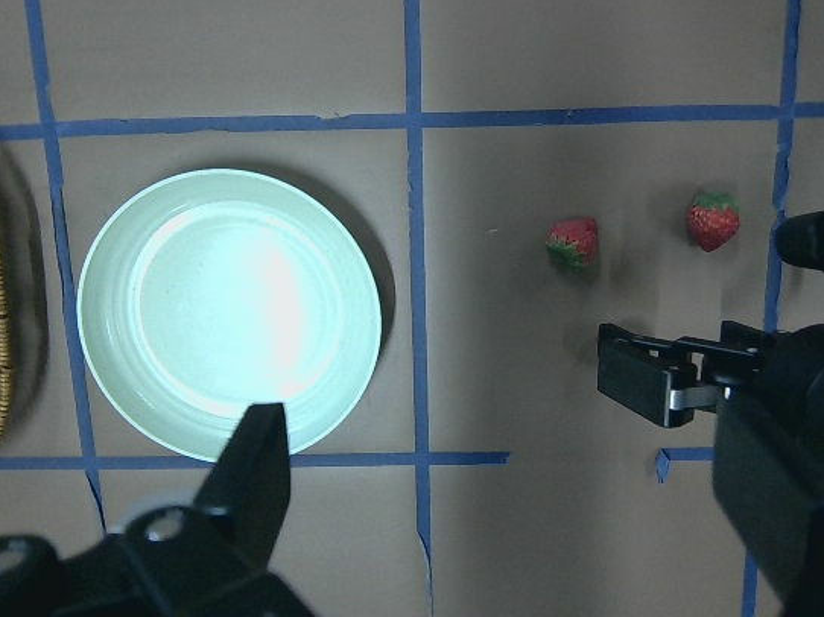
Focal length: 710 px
> how wide would u say the strawberry at pixel (712, 215) is
(Unit: inches) Return JSON.
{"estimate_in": 1.3}
> Checking: how far is the strawberry at pixel (712, 215) from my camera right now, in inches? Return JSON.
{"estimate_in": 17.3}
> Compute the depth of the plate at pixel (228, 297) in camera coordinates. (Unit: inches) Return JSON.
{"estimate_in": 18.7}
